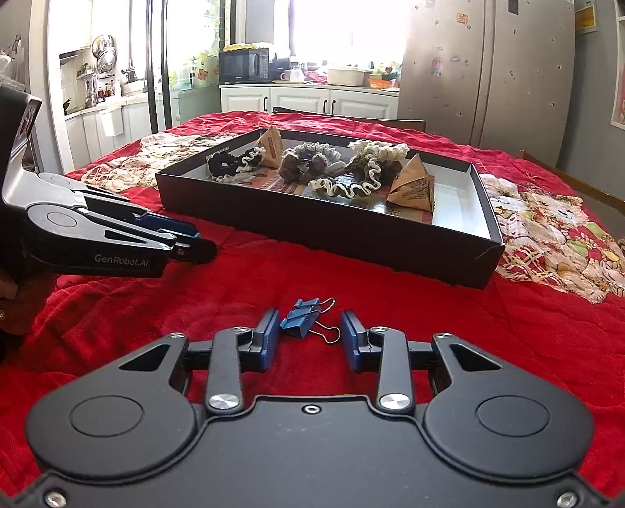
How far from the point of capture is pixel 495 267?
0.177 m

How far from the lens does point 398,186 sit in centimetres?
26.9

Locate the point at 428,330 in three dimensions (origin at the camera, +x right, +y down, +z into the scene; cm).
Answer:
(7.2, 5.2, 16.2)

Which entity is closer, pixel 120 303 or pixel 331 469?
pixel 331 469

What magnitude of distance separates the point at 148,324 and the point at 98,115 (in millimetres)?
3486

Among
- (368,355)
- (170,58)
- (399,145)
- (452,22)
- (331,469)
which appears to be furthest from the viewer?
(170,58)

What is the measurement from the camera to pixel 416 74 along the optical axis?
1163 millimetres

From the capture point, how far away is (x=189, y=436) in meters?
0.043

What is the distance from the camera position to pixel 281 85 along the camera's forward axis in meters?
1.782

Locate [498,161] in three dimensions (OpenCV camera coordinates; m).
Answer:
(0.386, -0.173, 0.492)

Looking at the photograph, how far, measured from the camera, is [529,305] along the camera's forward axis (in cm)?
17.4

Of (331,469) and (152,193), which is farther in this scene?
(152,193)

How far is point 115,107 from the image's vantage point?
2.180 meters

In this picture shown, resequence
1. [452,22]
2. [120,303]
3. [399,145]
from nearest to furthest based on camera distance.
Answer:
[120,303] → [399,145] → [452,22]

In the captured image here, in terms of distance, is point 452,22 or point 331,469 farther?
point 452,22

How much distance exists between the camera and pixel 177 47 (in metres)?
1.592

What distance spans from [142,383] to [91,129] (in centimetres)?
380.6

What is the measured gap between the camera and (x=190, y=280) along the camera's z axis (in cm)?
19.3

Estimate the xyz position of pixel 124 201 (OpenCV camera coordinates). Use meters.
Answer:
(-0.149, -0.035, 0.197)

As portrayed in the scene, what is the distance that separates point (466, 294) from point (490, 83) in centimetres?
138.7

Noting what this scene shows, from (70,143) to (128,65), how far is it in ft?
3.983

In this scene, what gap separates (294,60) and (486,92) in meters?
1.475

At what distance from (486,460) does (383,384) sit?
0.109ft
